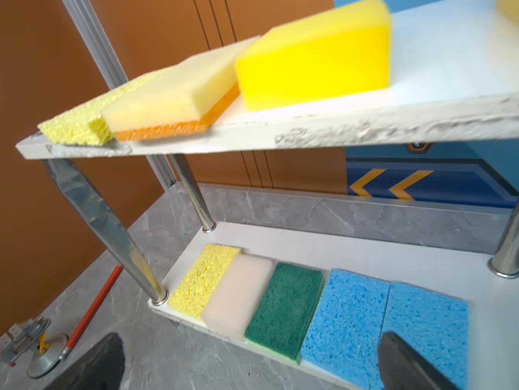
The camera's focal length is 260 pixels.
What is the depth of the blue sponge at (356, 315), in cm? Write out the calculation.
Actual size ≈ 12.4 cm
Edges: (340, 377), (366, 277)
Size in the image = √((366 − 340)² + (377 − 277)²) = 103 px
Depth = focal length × actual size / size in the image = 260 × 12.4 / 103 = 31.3 cm
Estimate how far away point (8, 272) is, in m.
0.587
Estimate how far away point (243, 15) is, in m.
0.511
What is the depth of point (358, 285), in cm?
35.5
